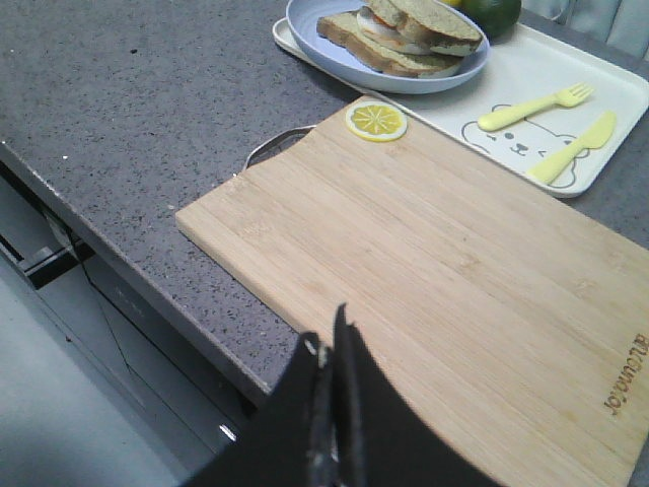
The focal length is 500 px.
Question: Compare the spot at x=561, y=455 with the spot at x=467, y=224: which one is closer to the camera?
Answer: The spot at x=561, y=455

Question: Do you think the spot at x=486, y=299 or the spot at x=20, y=75 is closer to the camera?
Answer: The spot at x=486, y=299

Question: Depth estimate for the spot at x=333, y=375, please. Use m.
Answer: 0.095 m

